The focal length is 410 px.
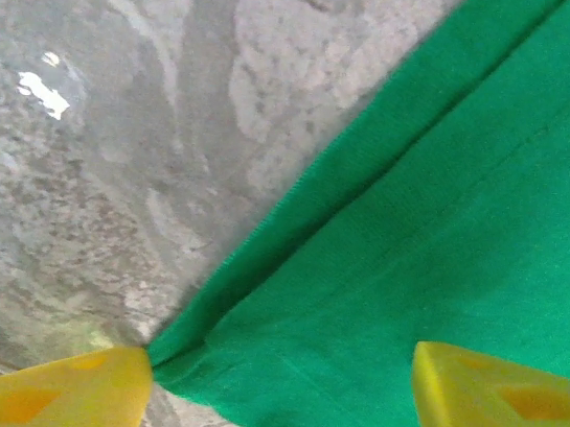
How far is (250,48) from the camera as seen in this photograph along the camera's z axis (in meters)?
0.061

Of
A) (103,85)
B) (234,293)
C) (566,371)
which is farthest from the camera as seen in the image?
(566,371)

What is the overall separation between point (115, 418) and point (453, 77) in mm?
86

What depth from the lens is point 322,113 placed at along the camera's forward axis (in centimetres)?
6.7

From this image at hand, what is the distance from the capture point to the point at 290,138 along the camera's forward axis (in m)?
0.069

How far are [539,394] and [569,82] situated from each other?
0.174 ft

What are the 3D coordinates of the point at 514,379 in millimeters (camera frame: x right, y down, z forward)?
(40, 29, 73)

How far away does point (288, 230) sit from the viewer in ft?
0.246

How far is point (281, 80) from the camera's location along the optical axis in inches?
2.51

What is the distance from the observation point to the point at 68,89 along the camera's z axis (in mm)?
60

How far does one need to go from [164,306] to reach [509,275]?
0.072m

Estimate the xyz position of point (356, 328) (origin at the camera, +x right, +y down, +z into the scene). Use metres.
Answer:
(0.015, 0.025, 0.089)

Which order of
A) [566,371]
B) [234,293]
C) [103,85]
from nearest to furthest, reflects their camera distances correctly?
[103,85] < [234,293] < [566,371]

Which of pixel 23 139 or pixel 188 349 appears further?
pixel 188 349

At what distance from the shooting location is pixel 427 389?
85mm

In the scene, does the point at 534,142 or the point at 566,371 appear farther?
the point at 566,371

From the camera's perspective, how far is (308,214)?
0.074 m

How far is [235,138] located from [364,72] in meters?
0.023

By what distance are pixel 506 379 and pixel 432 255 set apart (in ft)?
0.082

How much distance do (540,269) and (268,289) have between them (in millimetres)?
58

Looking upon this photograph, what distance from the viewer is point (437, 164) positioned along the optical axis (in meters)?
0.072

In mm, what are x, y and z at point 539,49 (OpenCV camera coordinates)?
(40, -26, 65)

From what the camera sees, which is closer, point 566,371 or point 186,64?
point 186,64
